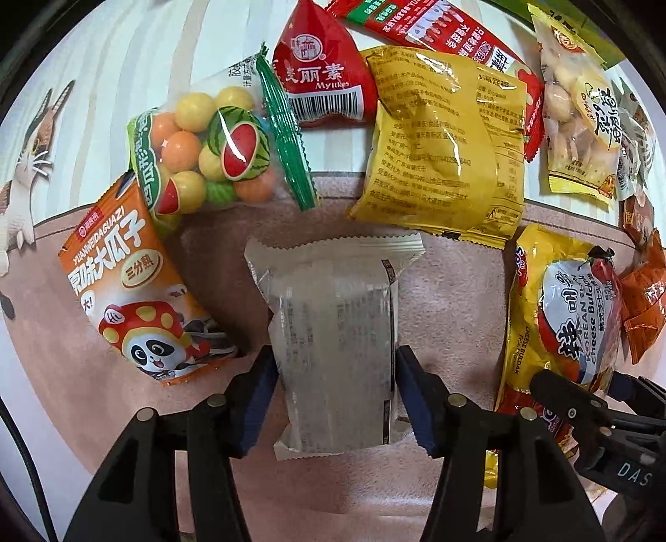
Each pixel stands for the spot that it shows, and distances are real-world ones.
Can you estimate how far the spot at pixel (233, 420) is from the spot at pixel (346, 315)? A rough figure will do. Answer in a sentence. Measured point to point, the spot at pixel (346, 315) and the spot at pixel (233, 420) are 0.06 m apart.
Can you estimate how far the spot at pixel (354, 415) is from the spot at pixel (298, 306)? A rough figure will do. Answer in a sentence. Measured point to point, the spot at pixel (298, 306) and the spot at pixel (354, 415) are 0.06 m apart.
Can you estimate how far the spot at pixel (288, 319) is from the spot at pixel (351, 411)? A rough figure will do. Answer in a sentence. Measured point to point, the spot at pixel (351, 411) and the spot at pixel (288, 319) are 0.05 m apart.
